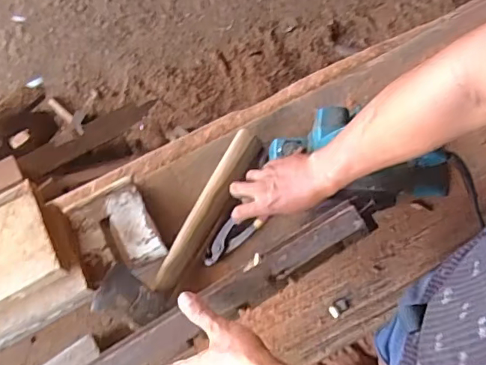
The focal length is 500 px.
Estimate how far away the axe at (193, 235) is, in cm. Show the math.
Opposite edges: (261, 140), (98, 313)
True size ≈ 36.5 cm
Apparent size = √((261 − 98)² + (313 − 140)²) = 238 px
Distance from the camera = focal length × true size ÷ apparent size = 500 × 36.5 ÷ 238 = 76.7 cm
